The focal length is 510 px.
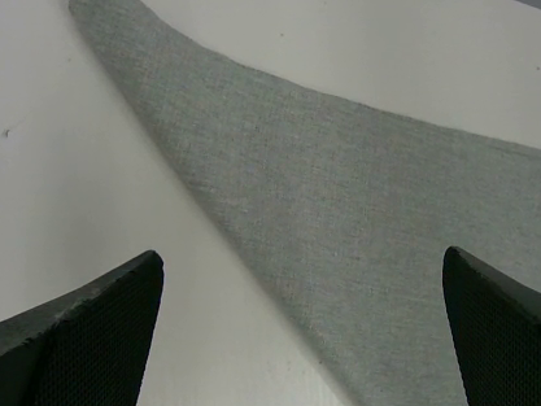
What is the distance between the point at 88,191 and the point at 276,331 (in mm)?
142

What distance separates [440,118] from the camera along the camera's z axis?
0.435 meters

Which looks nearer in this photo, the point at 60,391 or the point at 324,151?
the point at 60,391

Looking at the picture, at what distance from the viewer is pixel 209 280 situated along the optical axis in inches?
12.38

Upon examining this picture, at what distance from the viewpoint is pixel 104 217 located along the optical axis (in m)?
0.297

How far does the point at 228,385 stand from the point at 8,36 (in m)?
0.239

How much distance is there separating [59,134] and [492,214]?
34.8 cm

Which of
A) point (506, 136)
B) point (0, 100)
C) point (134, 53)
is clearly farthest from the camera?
point (506, 136)

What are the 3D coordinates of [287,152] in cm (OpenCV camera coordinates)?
(1.2, -3.5, 35.6)

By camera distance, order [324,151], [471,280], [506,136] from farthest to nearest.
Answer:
[506,136]
[324,151]
[471,280]

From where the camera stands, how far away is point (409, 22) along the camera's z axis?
0.445 meters

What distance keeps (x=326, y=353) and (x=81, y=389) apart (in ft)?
0.832

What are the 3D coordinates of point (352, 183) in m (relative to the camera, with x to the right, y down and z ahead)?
(0.061, -0.015, 0.376)

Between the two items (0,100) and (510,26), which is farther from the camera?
(510,26)

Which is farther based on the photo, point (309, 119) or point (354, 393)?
point (309, 119)

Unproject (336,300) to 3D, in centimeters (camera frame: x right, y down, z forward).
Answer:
(4.6, 6.6, 34.7)

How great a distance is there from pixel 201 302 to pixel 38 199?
109mm

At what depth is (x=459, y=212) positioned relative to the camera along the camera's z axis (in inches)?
16.46

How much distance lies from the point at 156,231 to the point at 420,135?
0.235m

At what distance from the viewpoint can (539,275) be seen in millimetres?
444

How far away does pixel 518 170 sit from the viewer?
1.519ft

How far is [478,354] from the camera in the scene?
0.381ft

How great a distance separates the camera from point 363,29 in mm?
419
